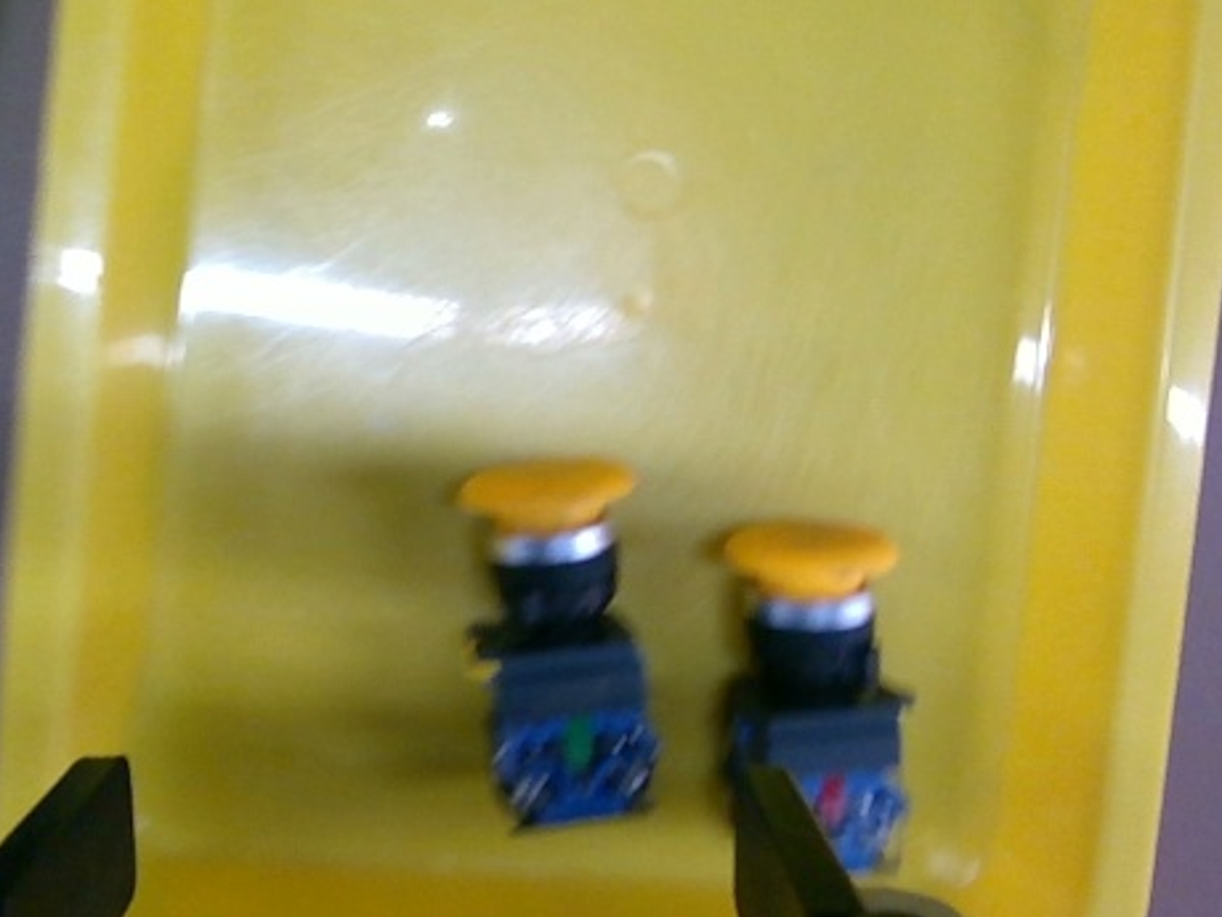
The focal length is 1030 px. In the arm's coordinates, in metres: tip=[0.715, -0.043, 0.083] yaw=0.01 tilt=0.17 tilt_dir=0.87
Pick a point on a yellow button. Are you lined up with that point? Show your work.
Yellow button: at (798, 559)
Spot straight below the gripper: (424, 668)
Gap right in the picture ≈ 0.083 m
Gap up in the picture ≈ 0.027 m
Picture right, in the arm's axes = (cos(yaw), sin(yaw)) = (cos(0.01), sin(0.01)) = (1.000, 0.010)
Picture up, in the arm's axes = (-sin(yaw), cos(yaw)) = (-0.010, 1.000)
Move = gap right × picture right + gap up × picture up = 0.083 × (1.000, 0.010) + 0.027 × (-0.010, 1.000) = (0.083, 0.028) m
Target = tip + move = (0.715, -0.043) + (0.083, 0.028) = (0.798, -0.015) m
Length of the move = √(0.083² + 0.028²) = 0.088 m
Lined up (within 0.02 m)? 0.088 ≥ 0.02, so no
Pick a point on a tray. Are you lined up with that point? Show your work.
Tray: at (755, 139)
Spot straight below the gripper: (424, 668)
Gap right in the picture ≈ 0.082 m
Gap up in the picture ≈ 0.128 m
Picture right, in the arm's axes = (cos(yaw), sin(yaw)) = (cos(0.01), sin(0.01)) = (1.000, 0.010)
Picture up, in the arm's axes = (-sin(yaw), cos(yaw)) = (-0.010, 1.000)
Move = gap right × picture right + gap up × picture up = 0.082 × (1.000, 0.010) + 0.128 × (-0.010, 1.000) = (0.081, 0.129) m
Target = tip + move = (0.715, -0.043) + (0.081, 0.129) = (0.796, 0.086) m
Length of the move = √(0.081² + 0.129²) = 0.152 m
Lined up (within 0.02 m)? 0.152 ≥ 0.02, so no
